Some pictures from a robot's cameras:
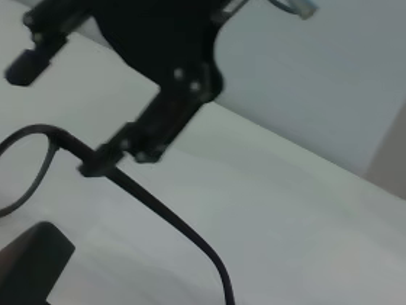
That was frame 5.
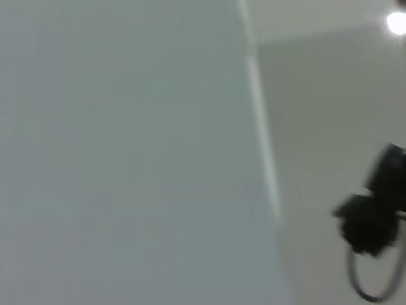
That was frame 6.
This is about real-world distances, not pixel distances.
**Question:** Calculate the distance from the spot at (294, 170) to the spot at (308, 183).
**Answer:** About 4.3 centimetres

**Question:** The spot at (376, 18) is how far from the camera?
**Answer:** About 212.6 centimetres

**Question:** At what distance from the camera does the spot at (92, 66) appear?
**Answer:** About 89.4 centimetres

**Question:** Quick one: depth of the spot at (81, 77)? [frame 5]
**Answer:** About 77.2 centimetres

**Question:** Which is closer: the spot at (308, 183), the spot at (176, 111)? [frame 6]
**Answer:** The spot at (176, 111)

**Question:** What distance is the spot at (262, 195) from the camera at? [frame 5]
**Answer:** About 69.4 centimetres

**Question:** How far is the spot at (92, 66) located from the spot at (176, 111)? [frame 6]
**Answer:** About 10.7 centimetres

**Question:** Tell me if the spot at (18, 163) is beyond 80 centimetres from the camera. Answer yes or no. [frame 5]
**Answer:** No

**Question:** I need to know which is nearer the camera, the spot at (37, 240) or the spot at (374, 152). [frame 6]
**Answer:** The spot at (37, 240)

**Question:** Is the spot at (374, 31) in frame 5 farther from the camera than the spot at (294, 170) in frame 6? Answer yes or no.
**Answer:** No

